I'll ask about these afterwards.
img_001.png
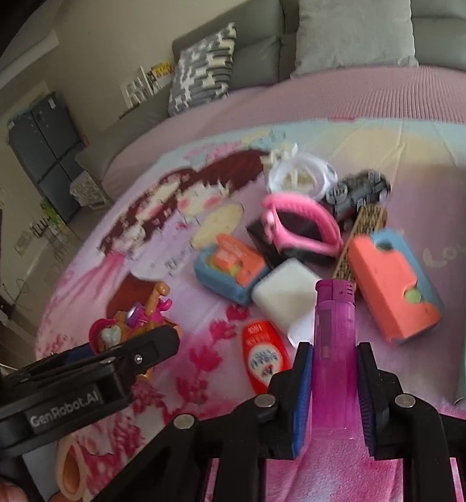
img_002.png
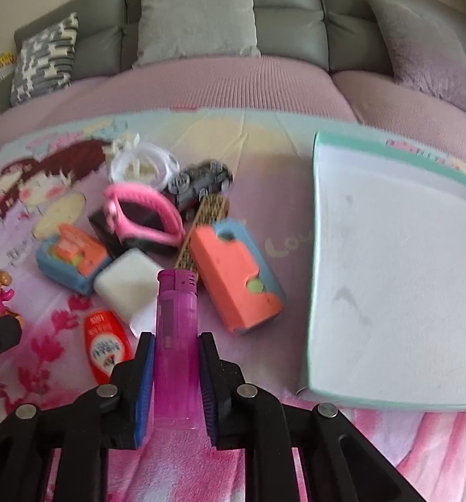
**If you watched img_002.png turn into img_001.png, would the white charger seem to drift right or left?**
right

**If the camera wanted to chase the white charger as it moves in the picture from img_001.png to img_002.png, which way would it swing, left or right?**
left

